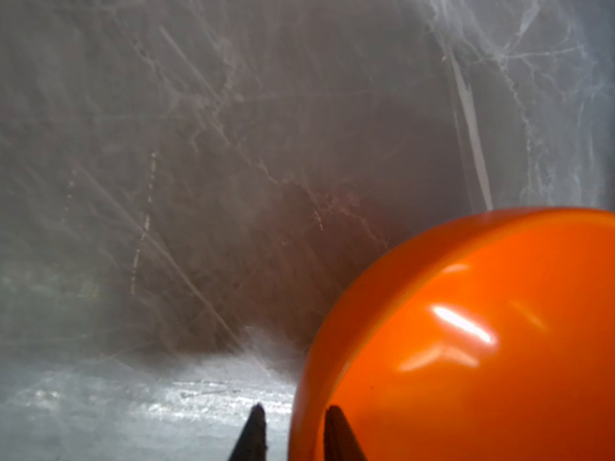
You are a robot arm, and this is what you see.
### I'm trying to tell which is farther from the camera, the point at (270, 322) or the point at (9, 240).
the point at (270, 322)

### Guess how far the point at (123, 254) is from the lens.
9.2cm

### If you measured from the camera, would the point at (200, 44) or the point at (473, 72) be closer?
the point at (200, 44)

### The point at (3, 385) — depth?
8.7cm

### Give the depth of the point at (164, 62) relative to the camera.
8.9cm

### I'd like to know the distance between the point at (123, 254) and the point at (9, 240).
2.7cm

